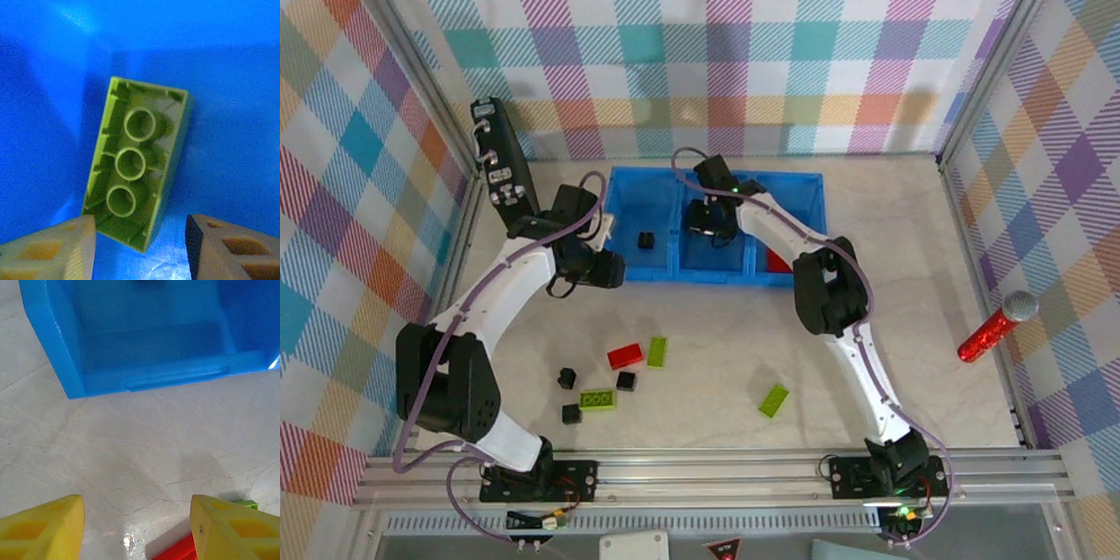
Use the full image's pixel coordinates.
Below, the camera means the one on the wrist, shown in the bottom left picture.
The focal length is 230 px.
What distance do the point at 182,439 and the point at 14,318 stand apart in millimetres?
184

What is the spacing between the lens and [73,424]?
0.21 meters

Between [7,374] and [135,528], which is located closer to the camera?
[7,374]

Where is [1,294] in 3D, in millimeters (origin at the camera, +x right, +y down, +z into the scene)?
(-118, -107, 191)

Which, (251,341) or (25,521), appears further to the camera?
(251,341)

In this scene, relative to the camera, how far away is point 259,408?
0.23m

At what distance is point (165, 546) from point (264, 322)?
0.697ft

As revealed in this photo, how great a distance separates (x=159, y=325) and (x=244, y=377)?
3.75 inches

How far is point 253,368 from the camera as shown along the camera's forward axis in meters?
0.16

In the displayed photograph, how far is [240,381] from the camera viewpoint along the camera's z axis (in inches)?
8.70

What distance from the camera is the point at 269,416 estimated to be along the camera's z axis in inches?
8.94

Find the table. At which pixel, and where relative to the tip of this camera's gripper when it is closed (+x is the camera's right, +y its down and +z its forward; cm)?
(39, 455), offset (-9.0, -0.4, 11.2)

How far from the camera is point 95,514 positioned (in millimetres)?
215

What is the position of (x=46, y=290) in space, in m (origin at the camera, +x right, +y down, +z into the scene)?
(-0.038, -0.052, 0.091)

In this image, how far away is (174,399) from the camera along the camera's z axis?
0.21 m

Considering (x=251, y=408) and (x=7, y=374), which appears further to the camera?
(x=251, y=408)

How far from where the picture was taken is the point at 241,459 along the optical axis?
0.745ft

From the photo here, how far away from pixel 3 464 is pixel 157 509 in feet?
0.49
